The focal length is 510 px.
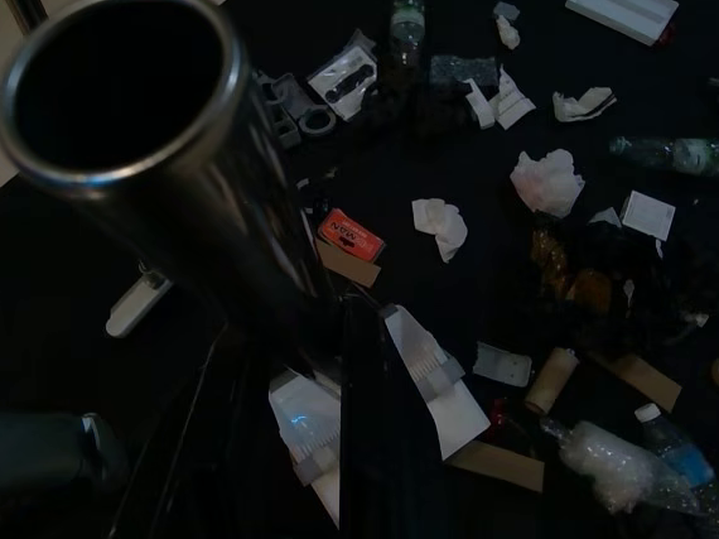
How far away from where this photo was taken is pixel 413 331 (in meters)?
0.598

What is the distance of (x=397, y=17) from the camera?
2.377ft

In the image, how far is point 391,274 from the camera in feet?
2.125

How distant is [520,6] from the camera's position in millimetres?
773

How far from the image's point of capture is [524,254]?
0.648 m

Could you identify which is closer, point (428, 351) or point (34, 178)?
point (34, 178)

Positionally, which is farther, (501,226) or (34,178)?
(501,226)

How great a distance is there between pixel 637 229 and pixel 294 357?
665 millimetres

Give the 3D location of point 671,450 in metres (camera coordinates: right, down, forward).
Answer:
(0.326, 0.188, 0.540)

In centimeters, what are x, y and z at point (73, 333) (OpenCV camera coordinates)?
(-36.2, 8.1, 64.2)

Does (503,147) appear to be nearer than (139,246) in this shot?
No

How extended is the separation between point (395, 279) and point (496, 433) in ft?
0.701

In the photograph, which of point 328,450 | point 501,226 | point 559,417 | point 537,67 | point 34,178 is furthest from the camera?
point 537,67

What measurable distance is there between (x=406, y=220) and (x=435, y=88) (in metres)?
0.188

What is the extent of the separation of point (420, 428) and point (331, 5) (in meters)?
0.837

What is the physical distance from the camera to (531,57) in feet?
2.436

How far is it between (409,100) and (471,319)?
0.315 metres

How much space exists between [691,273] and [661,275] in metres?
0.091

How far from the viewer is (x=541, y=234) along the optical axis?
23.39 inches

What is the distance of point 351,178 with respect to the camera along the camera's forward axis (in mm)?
689

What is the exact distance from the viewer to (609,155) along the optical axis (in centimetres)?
68.8

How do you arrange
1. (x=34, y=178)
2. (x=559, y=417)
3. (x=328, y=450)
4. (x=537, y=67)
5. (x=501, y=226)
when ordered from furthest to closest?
(x=537, y=67) → (x=501, y=226) → (x=559, y=417) → (x=328, y=450) → (x=34, y=178)

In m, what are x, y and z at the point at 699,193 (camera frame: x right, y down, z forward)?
(0.447, -0.100, 0.668)
